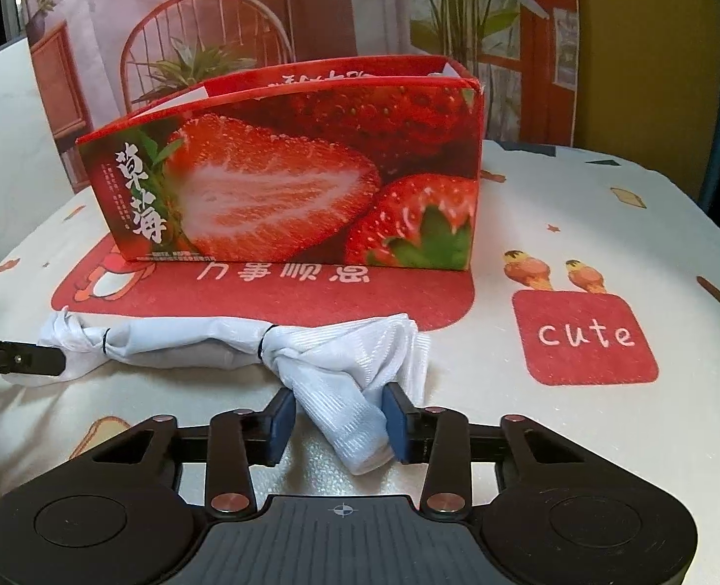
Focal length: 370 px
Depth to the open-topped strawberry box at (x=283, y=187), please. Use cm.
22.5
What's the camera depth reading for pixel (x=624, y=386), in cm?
16.2
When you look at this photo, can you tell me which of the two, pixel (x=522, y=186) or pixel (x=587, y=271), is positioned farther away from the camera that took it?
pixel (x=522, y=186)
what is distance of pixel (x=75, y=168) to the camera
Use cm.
73.4
